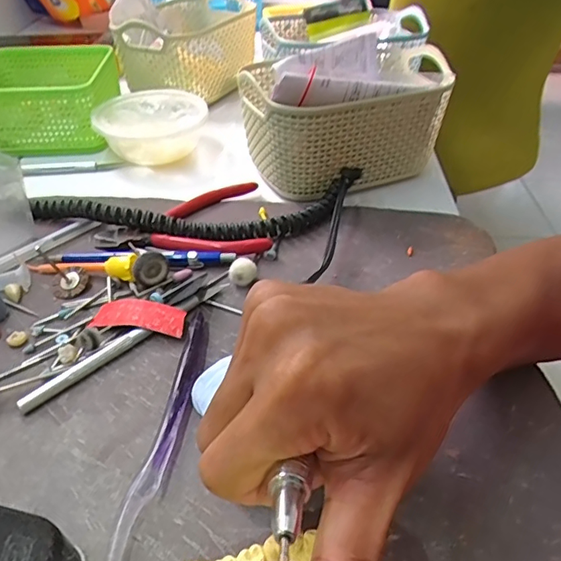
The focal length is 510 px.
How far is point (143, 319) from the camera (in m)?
0.306
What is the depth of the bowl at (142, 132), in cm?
48.8
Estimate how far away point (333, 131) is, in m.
0.406
